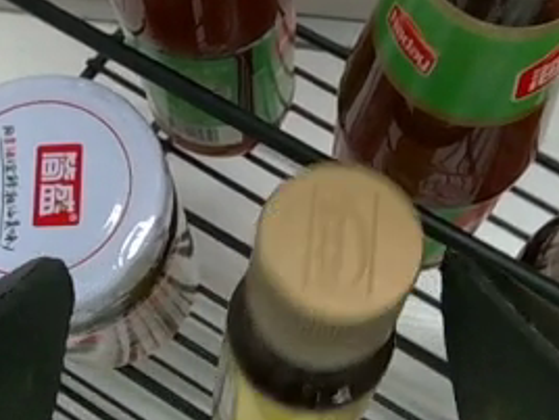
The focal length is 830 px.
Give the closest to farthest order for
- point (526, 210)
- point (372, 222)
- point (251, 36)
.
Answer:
point (372, 222) < point (251, 36) < point (526, 210)

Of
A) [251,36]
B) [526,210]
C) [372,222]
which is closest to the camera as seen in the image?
[372,222]

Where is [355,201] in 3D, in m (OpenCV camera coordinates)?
(0.013, -0.002, 0.141)

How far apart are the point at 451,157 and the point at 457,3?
5.1 centimetres

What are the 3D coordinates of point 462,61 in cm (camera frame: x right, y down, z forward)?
(3.3, -2.7, 15.0)

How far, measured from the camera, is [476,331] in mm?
129

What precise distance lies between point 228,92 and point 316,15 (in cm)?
25.9

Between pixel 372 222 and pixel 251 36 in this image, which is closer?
pixel 372 222

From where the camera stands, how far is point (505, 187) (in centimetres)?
20.2

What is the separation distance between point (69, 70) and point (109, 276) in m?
0.310

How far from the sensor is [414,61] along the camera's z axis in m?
0.159

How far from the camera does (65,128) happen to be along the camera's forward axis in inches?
7.90

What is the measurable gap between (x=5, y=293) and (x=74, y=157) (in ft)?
0.267

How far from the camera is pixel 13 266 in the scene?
0.628 ft

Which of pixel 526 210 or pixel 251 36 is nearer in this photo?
pixel 251 36

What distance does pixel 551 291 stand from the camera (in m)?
0.182

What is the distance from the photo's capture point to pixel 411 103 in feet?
0.558

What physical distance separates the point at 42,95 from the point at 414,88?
9.4 centimetres

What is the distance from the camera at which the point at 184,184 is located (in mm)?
448

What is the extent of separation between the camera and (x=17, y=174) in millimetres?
198

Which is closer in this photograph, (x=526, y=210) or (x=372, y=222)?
(x=372, y=222)

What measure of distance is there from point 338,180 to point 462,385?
40 millimetres

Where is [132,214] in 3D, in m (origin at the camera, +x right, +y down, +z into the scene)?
(-0.035, 0.001, 0.195)
